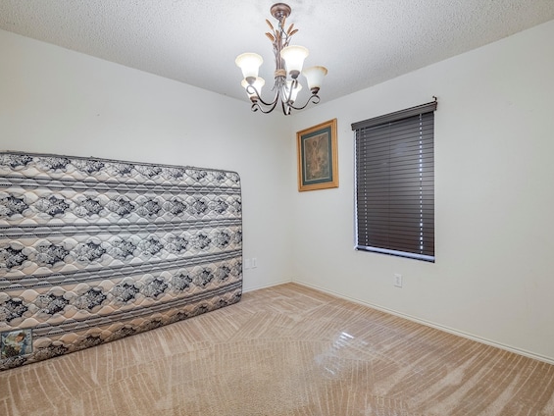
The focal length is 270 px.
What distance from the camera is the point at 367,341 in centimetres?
224

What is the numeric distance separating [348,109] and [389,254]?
67.7 inches

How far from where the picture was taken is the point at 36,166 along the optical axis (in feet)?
6.68

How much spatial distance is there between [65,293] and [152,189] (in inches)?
41.0

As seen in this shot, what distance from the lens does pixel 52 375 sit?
73.2 inches

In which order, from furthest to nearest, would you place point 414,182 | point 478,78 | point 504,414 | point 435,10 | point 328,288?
1. point 328,288
2. point 414,182
3. point 478,78
4. point 435,10
5. point 504,414

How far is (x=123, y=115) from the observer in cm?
259

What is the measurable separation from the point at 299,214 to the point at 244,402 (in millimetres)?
2555

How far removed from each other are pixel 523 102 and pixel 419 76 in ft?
2.89

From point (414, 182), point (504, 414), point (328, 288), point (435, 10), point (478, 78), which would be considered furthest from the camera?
point (328, 288)

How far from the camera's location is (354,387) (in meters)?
1.68

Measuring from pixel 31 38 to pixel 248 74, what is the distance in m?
1.91

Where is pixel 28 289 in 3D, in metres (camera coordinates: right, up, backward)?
(-1.76, -0.58, -1.97)

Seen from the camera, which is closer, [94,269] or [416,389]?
[416,389]

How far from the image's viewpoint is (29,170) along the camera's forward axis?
2012mm

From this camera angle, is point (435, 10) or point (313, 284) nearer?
point (435, 10)

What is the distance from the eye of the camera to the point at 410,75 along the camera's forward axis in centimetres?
264

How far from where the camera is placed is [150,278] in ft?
8.20

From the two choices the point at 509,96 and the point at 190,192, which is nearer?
the point at 509,96

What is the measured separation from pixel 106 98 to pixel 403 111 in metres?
2.78

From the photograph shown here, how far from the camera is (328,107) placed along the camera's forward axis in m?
3.43

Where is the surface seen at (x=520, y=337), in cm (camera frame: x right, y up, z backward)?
(183, -97, -202)

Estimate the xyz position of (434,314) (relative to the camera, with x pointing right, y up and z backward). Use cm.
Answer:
(145, -98, -248)
